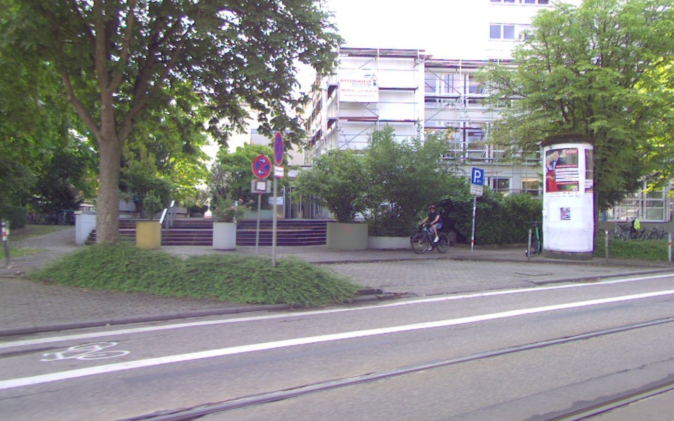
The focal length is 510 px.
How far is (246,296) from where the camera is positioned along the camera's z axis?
910 cm

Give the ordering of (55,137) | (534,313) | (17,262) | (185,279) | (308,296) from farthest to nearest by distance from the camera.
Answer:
(55,137) > (17,262) > (185,279) > (308,296) > (534,313)

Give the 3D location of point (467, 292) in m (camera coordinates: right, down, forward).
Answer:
(2.66, 1.64, 10.86)

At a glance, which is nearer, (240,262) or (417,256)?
(240,262)

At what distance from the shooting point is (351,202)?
21.1m

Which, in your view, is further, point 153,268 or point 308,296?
point 153,268

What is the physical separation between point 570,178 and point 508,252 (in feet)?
11.1

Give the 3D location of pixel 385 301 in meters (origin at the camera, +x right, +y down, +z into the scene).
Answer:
(0.87, 1.61, 9.46)

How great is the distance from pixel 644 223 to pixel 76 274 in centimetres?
3871

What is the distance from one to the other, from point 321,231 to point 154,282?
44.4 ft

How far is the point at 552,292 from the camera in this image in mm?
11026

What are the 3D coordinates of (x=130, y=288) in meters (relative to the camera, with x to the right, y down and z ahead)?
(-3.85, 1.41, 9.08)

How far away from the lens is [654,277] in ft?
47.3

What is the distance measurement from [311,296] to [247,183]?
65.7 ft

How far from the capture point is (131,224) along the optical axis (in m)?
22.9

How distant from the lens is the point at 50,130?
1869cm

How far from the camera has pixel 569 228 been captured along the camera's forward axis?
19.5 m

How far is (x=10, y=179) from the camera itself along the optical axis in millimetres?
17756

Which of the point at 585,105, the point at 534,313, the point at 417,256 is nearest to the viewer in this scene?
the point at 534,313

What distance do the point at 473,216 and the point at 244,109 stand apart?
13.2m

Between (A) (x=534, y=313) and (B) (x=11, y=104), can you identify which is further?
(B) (x=11, y=104)

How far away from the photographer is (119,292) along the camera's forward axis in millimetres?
8705

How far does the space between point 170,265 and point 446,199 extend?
14.4 m
